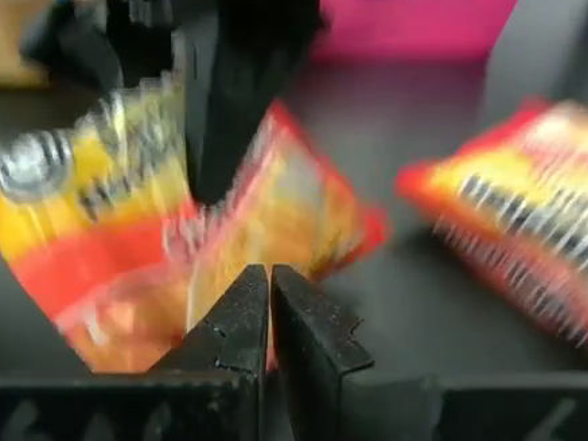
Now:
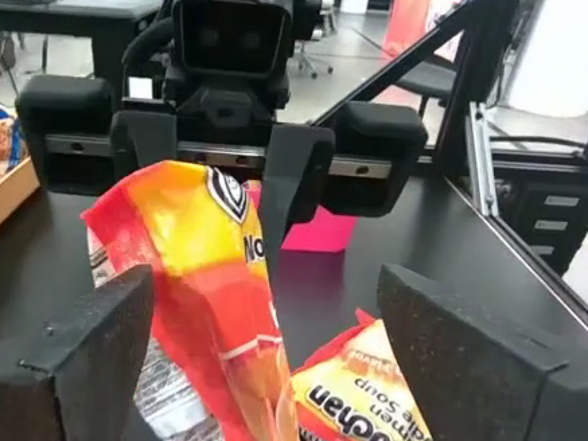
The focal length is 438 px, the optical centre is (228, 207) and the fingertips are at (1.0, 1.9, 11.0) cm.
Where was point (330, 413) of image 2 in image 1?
[493, 206]
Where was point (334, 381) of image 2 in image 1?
[501, 173]
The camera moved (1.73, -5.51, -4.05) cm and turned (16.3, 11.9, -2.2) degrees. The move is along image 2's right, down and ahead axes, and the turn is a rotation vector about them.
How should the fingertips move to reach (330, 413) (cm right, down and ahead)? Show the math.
Same point in image 1: (493, 206)
Lens distortion: small
With the camera's turn undone = (493, 206) rotated by (-16.3, -11.9, 2.2) degrees = (386, 336)
Parallax in y = 336 − 413 = -77 px
Pixels from centre = 336 − 207 = 129 px
Depth = (focal length × move down − pixels from centre × move ahead) / parallax = (438 × (-5.51) − 129 × (-4.05)) / (-77) = (-2413.38 − (-522.45)) / (-77) = -1890.93 / (-77) = 24.6 cm
Right of the camera = (x − centre x) × depth / focal length = (330 − 228) × 24.6 / 438 = 5.7 cm
Down from the camera = (y − centre y) × depth / focal length = (413 − 207) × 24.6 / 438 = 11.6 cm
Offset = (right, down, depth) − fingertips = (5.7, 11.6, 24.6) − (1.0, 1.9, 11.0) = (4.7, 9.7, 13.6) cm
Would the fingertips close on that exact spot? no
